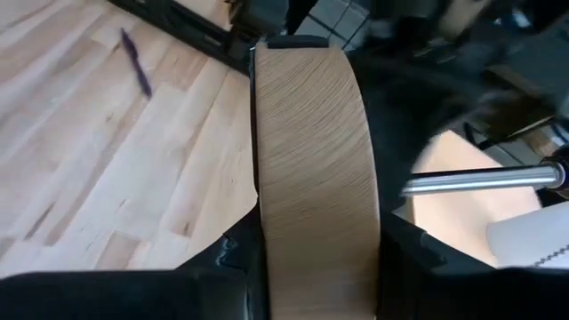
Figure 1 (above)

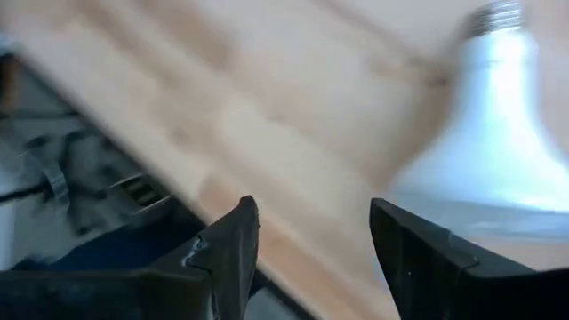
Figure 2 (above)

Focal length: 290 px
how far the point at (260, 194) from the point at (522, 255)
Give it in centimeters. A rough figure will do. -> 21 cm or so.
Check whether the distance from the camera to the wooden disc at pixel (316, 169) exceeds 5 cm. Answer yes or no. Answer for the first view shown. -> Yes.
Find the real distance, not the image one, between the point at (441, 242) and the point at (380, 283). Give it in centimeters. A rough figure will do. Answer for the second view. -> roughly 20 cm
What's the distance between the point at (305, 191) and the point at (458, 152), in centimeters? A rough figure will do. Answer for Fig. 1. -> Roughly 106 cm.
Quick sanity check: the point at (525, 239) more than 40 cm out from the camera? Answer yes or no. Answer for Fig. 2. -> No.
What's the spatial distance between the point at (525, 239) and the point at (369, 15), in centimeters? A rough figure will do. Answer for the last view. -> That's roughly 18 cm.
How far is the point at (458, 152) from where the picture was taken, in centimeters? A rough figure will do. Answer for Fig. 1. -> The camera is 97 cm from the point at (458, 152).
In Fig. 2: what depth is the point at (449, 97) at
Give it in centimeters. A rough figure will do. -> It's 19 cm away.
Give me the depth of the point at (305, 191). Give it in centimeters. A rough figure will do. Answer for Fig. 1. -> Somewhere near 8 cm.
